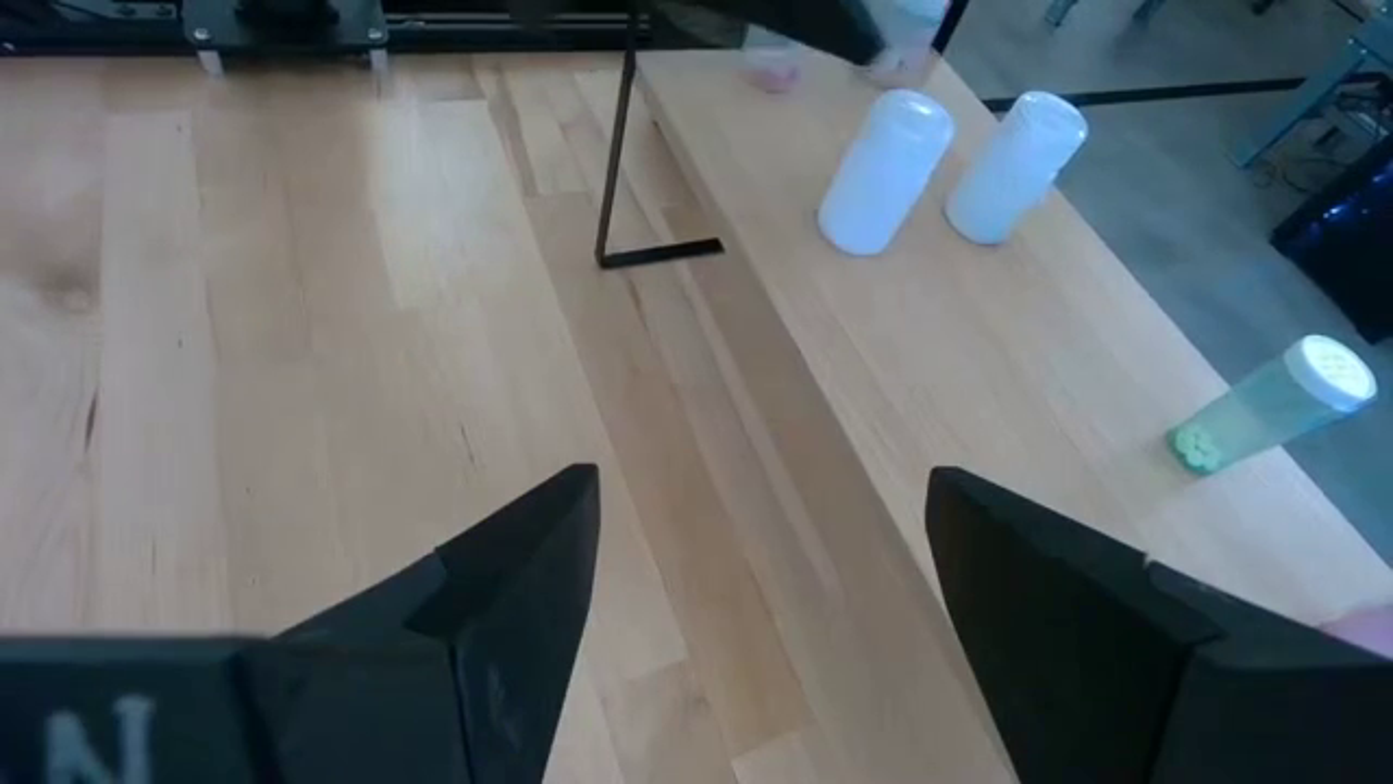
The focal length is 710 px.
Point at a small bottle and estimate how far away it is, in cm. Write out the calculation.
Position in the image: (1313, 384)
Endpoints: (1247, 375), (1290, 438)
Apparent span = sqrt((1290 - 1247)**2 + (438 - 375)**2) = 76 px
True span ~ 2.6 cm
Distance from the camera = focal length * true span / apparent span = 710 * 2.6 / 76 = 24.3 cm
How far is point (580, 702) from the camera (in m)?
0.32
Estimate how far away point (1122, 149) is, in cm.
246.2
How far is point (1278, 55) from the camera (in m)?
3.30
